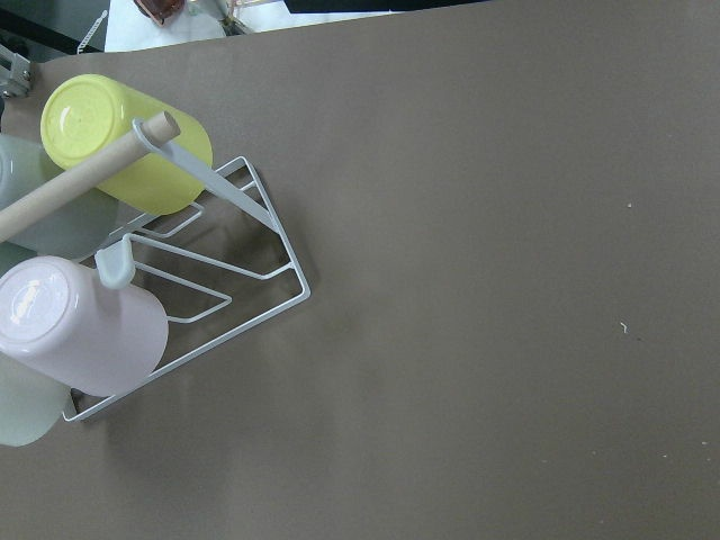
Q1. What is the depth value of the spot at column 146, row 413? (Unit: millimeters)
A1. The depth is 421 millimeters.

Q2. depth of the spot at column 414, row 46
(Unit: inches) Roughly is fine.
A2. 17 inches or so.

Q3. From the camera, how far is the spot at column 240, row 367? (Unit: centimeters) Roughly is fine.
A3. It's 41 centimeters away.

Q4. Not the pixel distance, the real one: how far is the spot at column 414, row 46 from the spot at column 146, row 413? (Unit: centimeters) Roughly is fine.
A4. Somewhere around 37 centimeters.

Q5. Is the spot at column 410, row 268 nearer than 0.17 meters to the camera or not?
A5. no

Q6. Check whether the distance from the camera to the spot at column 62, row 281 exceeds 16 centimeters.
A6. yes

